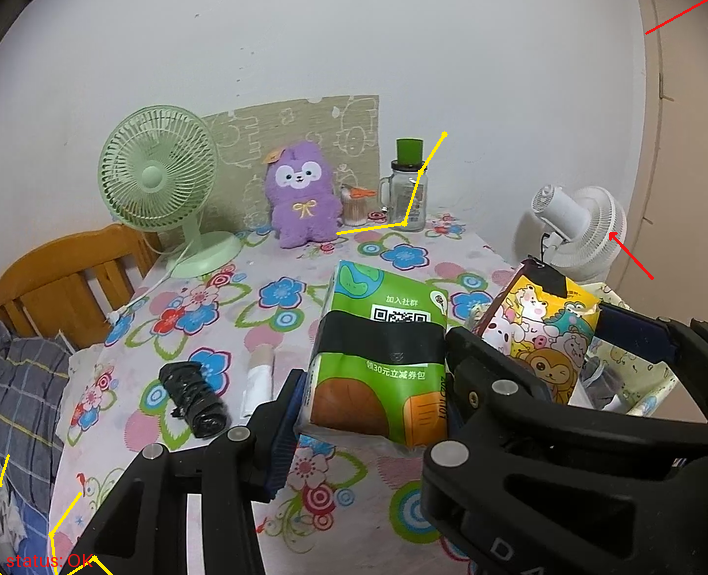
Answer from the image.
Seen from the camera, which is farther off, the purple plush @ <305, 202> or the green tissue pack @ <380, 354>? The purple plush.
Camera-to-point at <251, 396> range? 28.6 cm.
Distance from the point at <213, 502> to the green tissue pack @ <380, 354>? 7.3 cm.
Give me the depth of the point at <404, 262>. 51.1 cm.
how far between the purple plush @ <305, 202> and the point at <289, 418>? 52.1 cm.
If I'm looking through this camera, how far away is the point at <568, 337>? 10.6 cm.
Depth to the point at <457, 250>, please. 54.2 cm.
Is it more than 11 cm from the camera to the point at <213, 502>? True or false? False.
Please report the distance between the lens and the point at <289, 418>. 8.4 cm.
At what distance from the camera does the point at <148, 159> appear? 35.5 cm.
